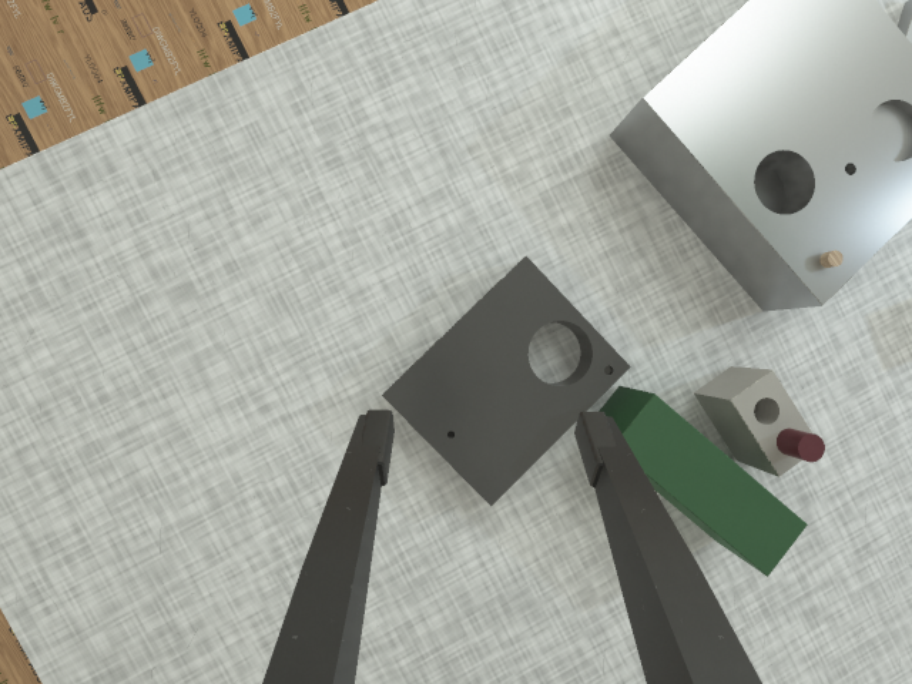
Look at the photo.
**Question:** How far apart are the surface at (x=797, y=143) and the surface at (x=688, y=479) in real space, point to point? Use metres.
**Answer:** approx. 0.250 m

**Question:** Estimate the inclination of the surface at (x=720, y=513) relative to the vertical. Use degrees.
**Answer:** approx. 90°

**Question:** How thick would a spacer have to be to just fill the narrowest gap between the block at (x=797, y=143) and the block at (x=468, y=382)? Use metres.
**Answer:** approx. 0.123 m

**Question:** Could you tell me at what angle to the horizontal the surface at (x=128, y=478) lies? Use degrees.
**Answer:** approx. 0°

